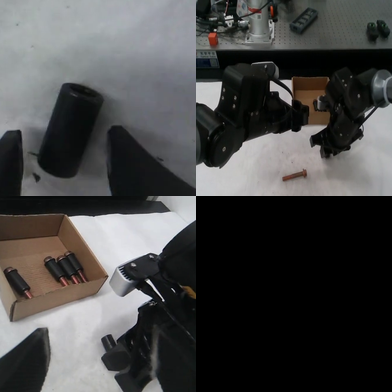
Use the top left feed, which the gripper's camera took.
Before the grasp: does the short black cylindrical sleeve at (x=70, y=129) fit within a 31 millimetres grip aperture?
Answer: Yes
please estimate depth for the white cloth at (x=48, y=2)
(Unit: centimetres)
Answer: Roughly 12.5 centimetres
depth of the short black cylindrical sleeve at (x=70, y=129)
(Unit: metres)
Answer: Roughly 0.115 metres
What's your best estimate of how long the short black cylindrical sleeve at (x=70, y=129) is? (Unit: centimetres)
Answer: Roughly 3.8 centimetres
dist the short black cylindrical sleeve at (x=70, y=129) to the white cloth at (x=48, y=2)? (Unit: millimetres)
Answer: Roughly 54 millimetres
